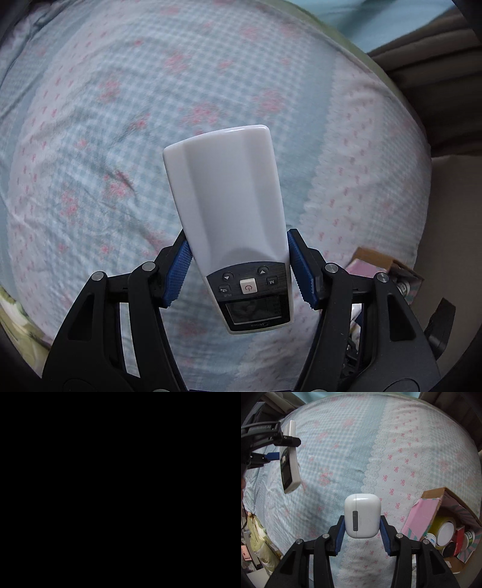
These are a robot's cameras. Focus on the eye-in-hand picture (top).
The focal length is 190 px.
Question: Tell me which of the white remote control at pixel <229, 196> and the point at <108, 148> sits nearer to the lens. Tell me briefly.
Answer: The white remote control at pixel <229, 196>, it seems.

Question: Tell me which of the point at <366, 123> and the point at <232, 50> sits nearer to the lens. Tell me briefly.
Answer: The point at <232, 50>, it seems.

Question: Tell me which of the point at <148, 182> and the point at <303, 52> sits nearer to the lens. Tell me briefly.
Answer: The point at <148, 182>, it seems.

